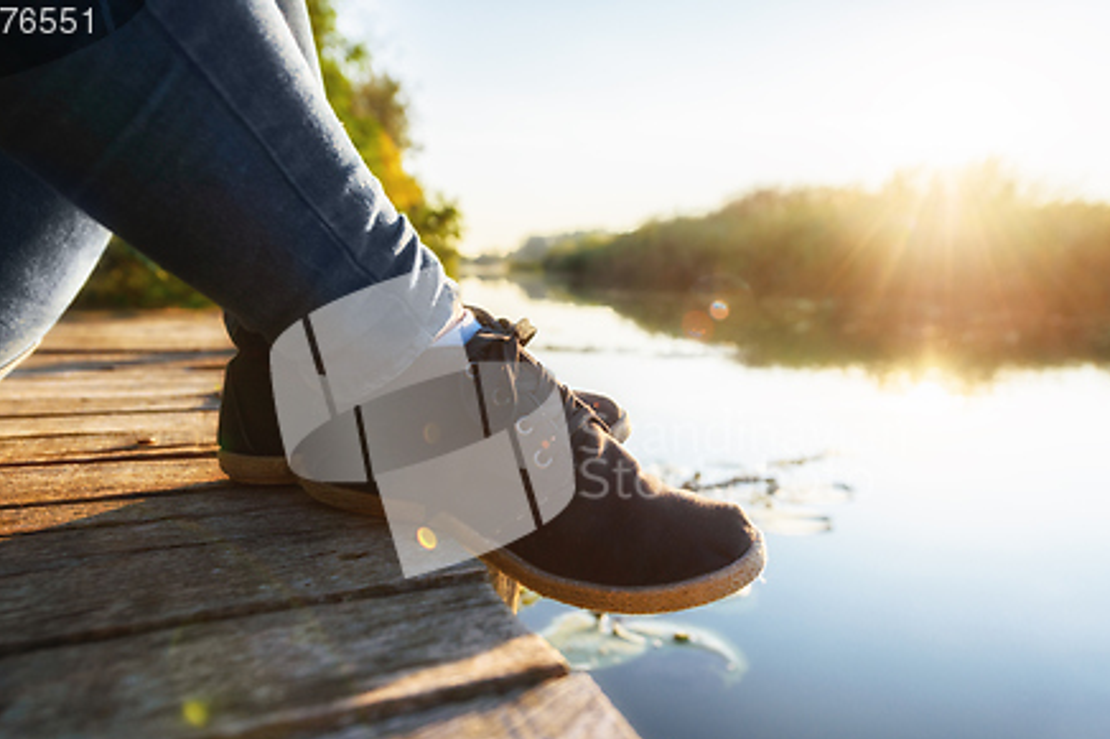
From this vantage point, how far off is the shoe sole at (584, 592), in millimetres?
440 millimetres
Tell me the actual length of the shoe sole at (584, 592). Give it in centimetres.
26.0 centimetres
